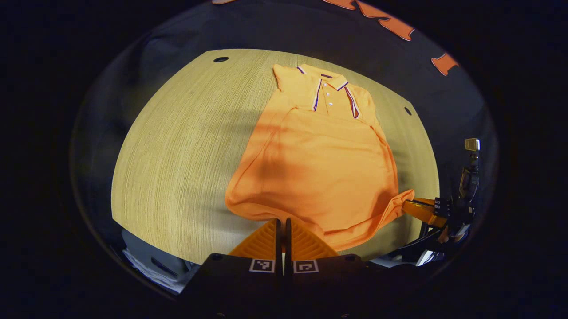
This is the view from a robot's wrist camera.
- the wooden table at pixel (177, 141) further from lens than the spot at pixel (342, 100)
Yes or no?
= No
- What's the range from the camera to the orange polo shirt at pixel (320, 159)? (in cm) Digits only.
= 25.7
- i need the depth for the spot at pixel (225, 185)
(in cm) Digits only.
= 21.5
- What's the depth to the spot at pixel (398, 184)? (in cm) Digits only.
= 27.9
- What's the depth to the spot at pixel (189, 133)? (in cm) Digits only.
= 23.2
